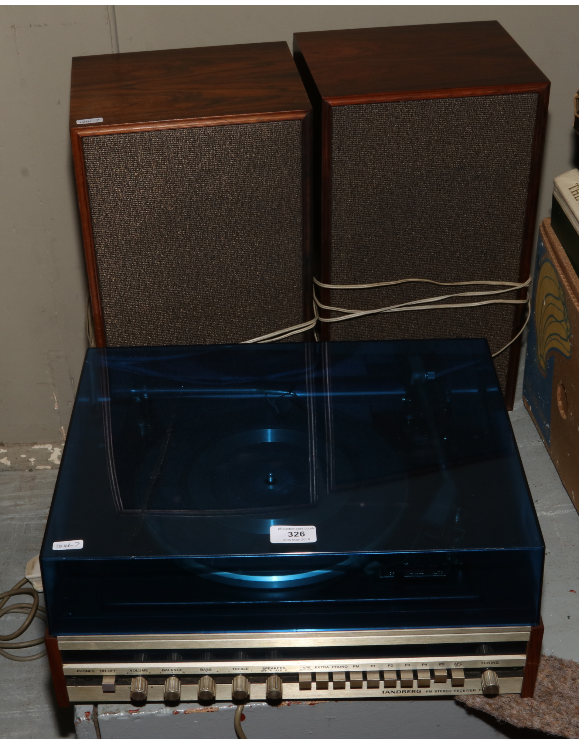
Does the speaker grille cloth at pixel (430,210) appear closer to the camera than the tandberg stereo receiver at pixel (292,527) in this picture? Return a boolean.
false

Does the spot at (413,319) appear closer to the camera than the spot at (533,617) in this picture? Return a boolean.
false

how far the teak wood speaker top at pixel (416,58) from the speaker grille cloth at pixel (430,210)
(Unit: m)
0.17m

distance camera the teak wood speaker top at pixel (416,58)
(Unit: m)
1.34m

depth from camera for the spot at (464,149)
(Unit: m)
1.27m

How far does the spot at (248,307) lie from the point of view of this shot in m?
1.35m

